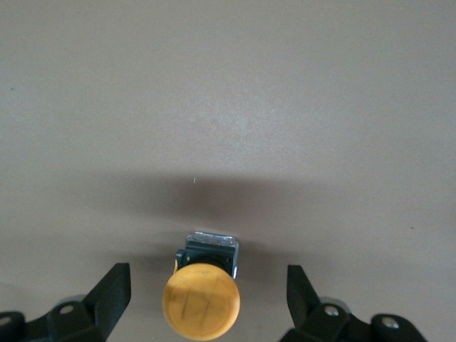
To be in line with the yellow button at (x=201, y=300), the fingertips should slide 0.3 centimetres left.
